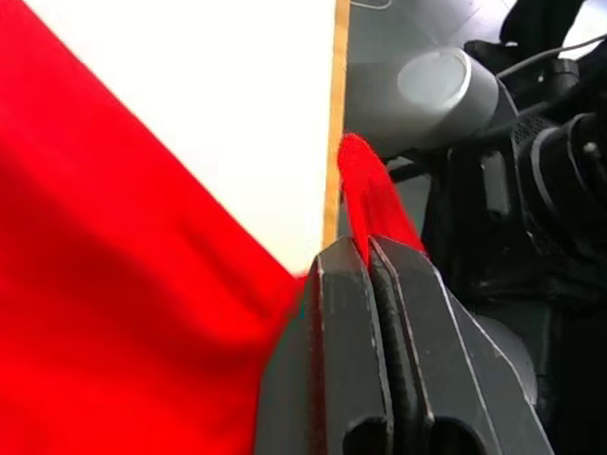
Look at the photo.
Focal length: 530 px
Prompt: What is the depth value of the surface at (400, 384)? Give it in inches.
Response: 2.5 in

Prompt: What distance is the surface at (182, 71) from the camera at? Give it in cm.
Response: 14.8 cm

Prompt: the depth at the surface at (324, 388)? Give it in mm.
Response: 62 mm

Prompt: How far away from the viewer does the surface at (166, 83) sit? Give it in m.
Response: 0.144 m

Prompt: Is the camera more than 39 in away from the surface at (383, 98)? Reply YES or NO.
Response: NO

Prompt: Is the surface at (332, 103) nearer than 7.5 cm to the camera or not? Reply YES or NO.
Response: NO

